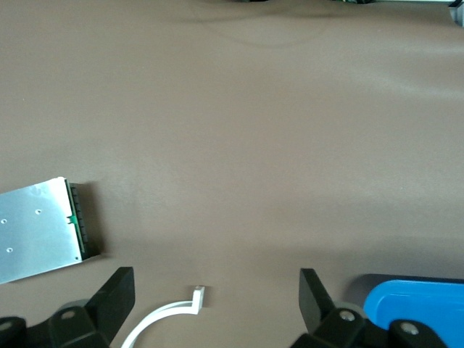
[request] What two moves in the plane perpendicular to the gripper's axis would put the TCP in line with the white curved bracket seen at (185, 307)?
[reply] 0.044 meters to the left / 0.096 meters down.
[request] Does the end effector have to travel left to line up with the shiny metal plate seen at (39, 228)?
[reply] Yes.
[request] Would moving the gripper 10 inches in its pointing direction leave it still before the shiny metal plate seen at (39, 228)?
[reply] No.
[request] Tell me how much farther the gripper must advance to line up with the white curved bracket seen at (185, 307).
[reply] 0.140 meters.
